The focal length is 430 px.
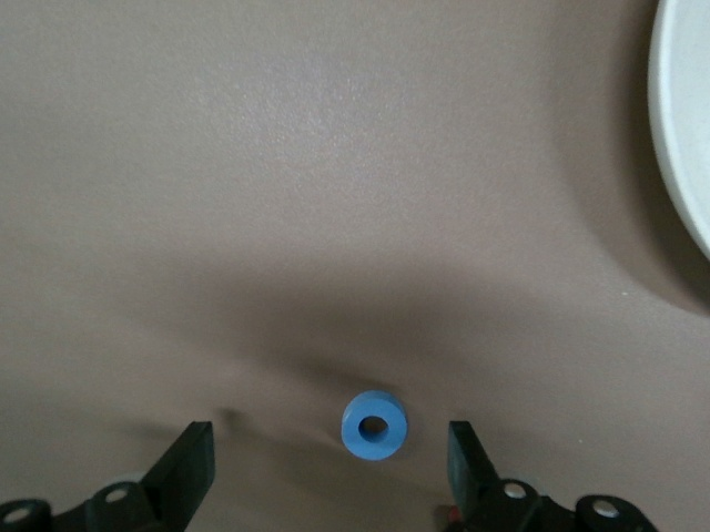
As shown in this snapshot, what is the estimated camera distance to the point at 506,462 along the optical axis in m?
0.173

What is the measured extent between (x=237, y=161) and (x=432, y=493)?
0.151 meters

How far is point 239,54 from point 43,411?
153mm

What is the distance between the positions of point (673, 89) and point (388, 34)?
98mm

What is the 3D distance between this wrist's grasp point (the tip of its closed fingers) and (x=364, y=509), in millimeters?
38

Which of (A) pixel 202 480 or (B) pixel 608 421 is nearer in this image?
(A) pixel 202 480

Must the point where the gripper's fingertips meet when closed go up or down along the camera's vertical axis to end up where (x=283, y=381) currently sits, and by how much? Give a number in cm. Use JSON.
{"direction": "up", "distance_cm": 1.9}

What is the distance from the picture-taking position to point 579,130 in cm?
15.8

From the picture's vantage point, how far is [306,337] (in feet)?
0.538

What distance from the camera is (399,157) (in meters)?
0.157

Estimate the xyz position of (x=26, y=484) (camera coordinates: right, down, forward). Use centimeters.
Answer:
(-13.0, 8.4, 16.7)

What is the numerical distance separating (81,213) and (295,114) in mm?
86

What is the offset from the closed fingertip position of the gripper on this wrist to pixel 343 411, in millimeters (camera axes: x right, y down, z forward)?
(4, -7, 4)

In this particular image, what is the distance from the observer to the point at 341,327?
0.538ft

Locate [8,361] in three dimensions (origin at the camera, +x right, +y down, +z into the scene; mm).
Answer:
(-132, 34, 161)

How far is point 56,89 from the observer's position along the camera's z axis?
0.150 m

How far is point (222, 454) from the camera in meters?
0.169

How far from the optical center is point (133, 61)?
0.150 meters

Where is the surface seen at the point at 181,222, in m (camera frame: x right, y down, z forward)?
(-0.065, -0.018, 0.157)

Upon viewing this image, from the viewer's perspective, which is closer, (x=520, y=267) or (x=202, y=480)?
(x=202, y=480)

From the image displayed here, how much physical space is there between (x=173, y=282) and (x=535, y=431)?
0.502 ft

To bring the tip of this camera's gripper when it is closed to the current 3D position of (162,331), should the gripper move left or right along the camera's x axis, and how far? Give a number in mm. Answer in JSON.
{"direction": "left", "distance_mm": 64}

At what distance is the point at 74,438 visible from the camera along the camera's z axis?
0.166 m

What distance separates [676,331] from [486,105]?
0.382ft

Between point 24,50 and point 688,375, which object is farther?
point 688,375
